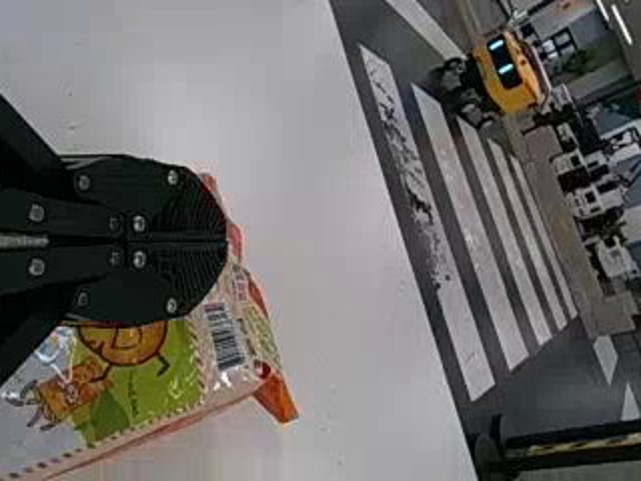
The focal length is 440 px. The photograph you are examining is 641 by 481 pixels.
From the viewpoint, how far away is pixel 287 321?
1.170 feet

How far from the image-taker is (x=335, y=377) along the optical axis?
14.74 inches

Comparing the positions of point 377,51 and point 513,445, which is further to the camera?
point 377,51

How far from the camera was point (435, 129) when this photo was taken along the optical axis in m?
3.39

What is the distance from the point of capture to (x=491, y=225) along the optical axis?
145.54 inches

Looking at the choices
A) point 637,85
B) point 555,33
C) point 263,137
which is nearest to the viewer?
point 263,137

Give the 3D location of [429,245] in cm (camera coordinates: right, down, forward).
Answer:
(64.8, 2.9, 253.0)

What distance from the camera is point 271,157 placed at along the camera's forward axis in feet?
1.37

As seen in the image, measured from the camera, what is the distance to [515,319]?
10.744 feet

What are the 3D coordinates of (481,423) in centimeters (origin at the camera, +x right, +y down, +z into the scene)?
(85.9, 97.8, 224.2)

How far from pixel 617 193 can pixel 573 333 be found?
5.18 m

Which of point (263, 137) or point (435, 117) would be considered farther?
point (435, 117)

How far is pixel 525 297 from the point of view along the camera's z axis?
3725 mm

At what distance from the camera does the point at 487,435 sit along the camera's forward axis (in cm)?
214.6

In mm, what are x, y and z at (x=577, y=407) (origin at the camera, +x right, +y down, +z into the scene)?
(2377, 1550, 3799)

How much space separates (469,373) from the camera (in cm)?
233.9

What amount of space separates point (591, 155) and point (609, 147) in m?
1.13

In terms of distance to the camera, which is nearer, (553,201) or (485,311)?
(485,311)

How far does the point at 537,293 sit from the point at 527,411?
5.383 feet

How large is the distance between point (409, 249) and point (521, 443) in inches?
49.02

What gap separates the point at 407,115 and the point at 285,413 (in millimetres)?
2947

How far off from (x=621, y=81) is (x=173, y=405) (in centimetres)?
1637.3

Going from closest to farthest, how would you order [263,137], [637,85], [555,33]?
1. [263,137]
2. [637,85]
3. [555,33]
